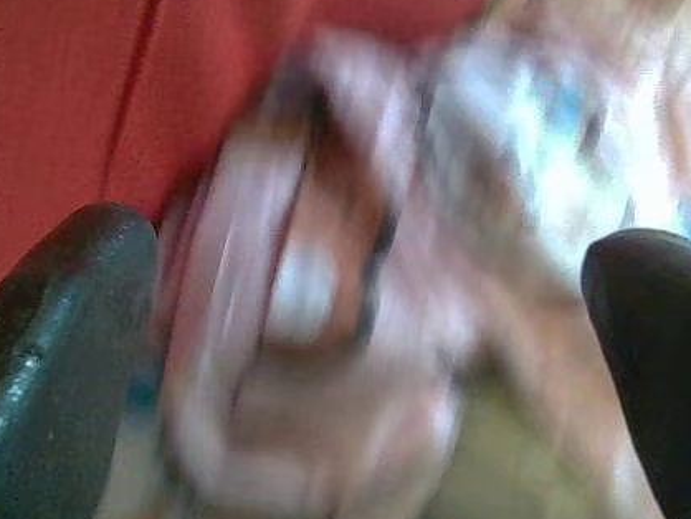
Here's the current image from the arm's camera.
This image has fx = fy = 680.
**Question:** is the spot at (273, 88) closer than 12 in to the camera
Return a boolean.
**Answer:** False

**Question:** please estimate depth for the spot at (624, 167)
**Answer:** 48.3 cm

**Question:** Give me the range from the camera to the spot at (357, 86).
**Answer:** 41.2 cm

